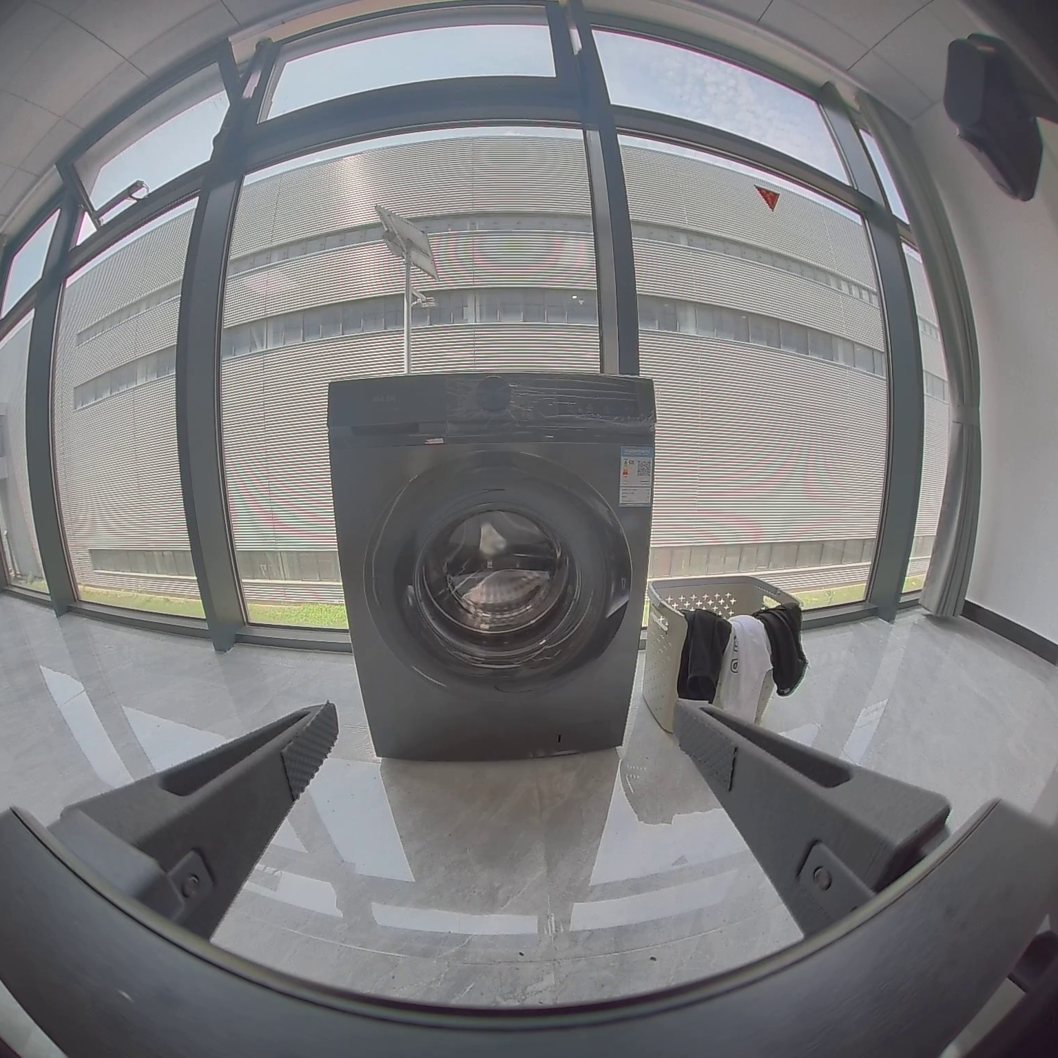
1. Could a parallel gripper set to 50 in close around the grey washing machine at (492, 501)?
yes
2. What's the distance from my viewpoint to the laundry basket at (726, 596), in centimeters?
96.1 cm
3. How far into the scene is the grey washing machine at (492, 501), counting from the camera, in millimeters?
633 mm
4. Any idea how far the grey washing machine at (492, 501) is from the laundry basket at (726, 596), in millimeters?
816 mm
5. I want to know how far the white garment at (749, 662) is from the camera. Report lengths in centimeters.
67.7 cm
